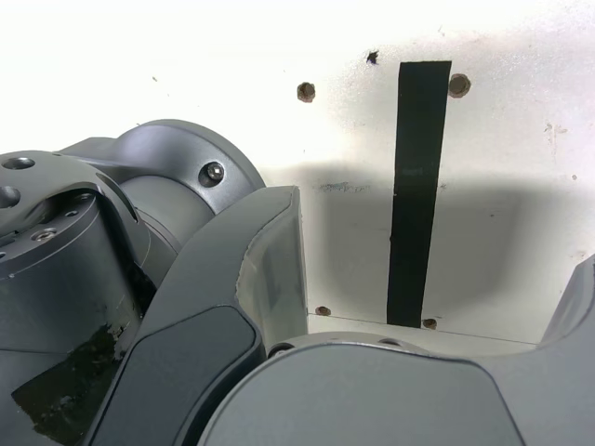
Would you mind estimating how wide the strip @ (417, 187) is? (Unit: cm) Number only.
2.0
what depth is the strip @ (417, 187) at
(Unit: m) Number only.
0.175
